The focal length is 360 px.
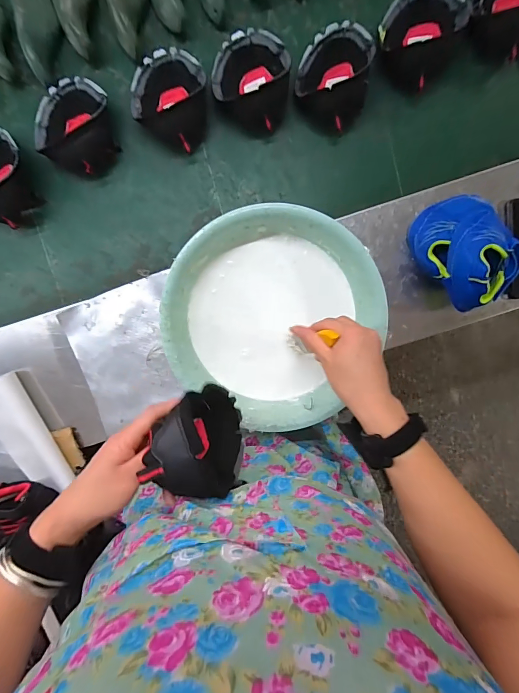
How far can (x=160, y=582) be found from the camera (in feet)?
0.692

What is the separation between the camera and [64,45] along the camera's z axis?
569 mm

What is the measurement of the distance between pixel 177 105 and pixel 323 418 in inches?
20.69

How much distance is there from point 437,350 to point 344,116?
102.8 cm

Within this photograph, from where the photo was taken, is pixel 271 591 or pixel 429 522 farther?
pixel 429 522

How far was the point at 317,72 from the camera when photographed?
57.1 cm

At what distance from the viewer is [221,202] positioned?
1.983 ft

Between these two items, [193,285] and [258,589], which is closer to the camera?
[258,589]

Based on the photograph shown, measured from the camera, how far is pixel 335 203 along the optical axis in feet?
2.023

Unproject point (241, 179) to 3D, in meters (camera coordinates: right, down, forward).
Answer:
(-0.031, -0.282, 0.603)

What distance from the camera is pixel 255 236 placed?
53.0cm

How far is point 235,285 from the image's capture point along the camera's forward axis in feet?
1.789

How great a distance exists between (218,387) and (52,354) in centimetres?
36.5

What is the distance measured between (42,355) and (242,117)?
51.7 cm

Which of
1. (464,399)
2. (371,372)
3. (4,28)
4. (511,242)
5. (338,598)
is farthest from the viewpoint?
(464,399)

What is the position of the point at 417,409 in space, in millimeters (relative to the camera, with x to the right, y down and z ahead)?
(618, 248, 1398)

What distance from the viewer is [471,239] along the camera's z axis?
0.501 m

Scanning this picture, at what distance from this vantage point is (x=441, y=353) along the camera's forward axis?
134.4 cm

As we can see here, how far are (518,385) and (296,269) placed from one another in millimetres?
1271

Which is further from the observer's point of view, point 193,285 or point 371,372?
point 193,285

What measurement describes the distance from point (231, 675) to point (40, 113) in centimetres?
73.0

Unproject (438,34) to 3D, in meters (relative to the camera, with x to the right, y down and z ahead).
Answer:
(0.270, -0.470, 0.538)

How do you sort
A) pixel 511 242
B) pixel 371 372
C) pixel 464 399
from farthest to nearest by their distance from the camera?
pixel 464 399 → pixel 511 242 → pixel 371 372
